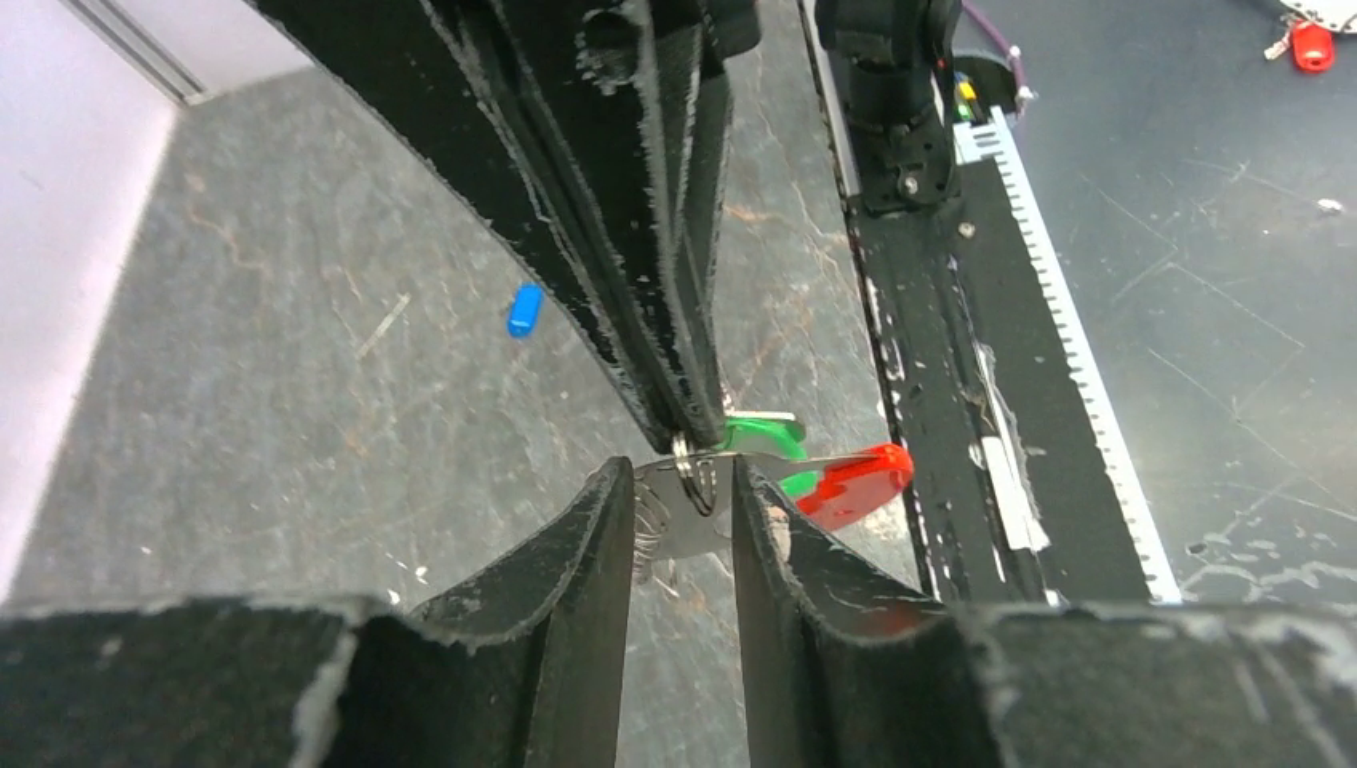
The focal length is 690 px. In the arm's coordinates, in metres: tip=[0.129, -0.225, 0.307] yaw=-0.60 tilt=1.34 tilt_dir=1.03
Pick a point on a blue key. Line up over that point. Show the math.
Blue key: pixel (525, 308)
Where the gripper would land: (680, 472)
Error right in the picture ≈ -0.204 m
Error up in the picture ≈ 0.250 m
Picture right, in the arm's axes = (cos(yaw), sin(yaw)) = (cos(-0.60), sin(-0.60)) = (0.825, -0.565)
Picture up, in the arm's axes = (-sin(yaw), cos(yaw)) = (0.565, 0.825)
Move = error right · picture right + error up · picture up = -0.204 · (0.825, -0.565) + 0.250 · (0.565, 0.825) = (-0.027, 0.322) m
Goal = tip + move = (0.129, -0.225) + (-0.027, 0.322) = (0.102, 0.097) m
Distance to move = √((-0.027)² + 0.322²) = 0.323 m
Lined up before the move (within 0.02 m)? 0.323 ≥ 0.02, so no
